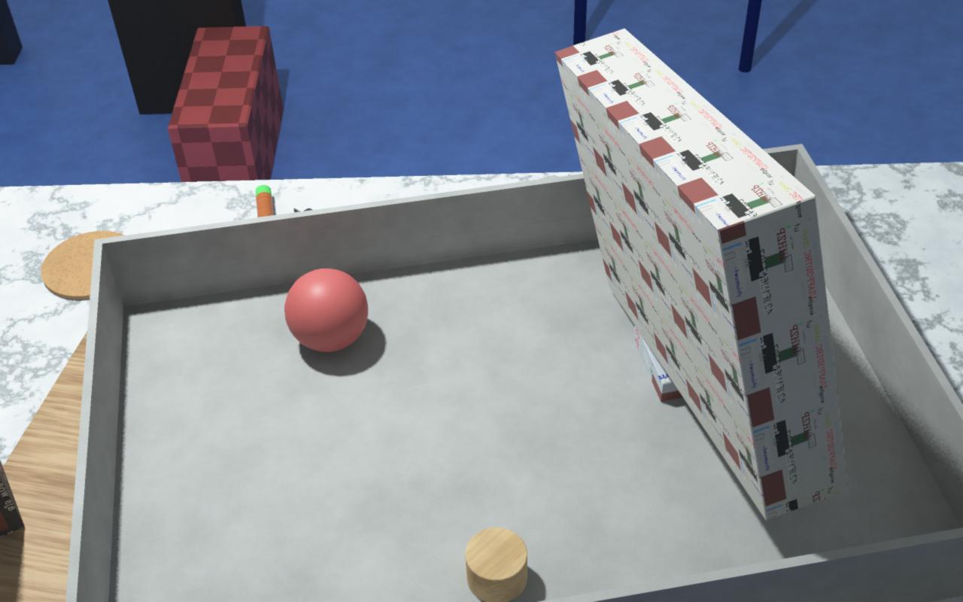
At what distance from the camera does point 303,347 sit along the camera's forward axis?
3.176 feet

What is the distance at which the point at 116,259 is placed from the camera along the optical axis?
97.0 cm

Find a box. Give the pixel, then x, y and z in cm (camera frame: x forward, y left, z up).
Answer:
(712, 267), at (66.1, -12.9, 1.9)

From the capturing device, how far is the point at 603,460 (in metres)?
0.878

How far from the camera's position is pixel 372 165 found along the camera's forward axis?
2.442m

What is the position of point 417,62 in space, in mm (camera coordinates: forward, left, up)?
(2705, 147, 543)

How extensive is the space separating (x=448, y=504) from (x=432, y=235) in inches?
10.18

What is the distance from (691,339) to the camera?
76.9 cm

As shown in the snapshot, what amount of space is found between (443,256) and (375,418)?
0.601ft

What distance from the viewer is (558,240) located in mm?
1044

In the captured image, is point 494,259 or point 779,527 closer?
point 779,527

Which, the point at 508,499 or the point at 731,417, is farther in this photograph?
the point at 508,499

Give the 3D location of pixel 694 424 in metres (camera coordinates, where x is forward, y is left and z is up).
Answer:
(0.900, -0.162, -0.094)

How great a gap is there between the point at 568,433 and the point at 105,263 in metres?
0.397

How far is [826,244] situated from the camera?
3.243 feet

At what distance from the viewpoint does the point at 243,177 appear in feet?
7.475

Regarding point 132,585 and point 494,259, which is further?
point 494,259

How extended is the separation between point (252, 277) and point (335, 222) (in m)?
0.090
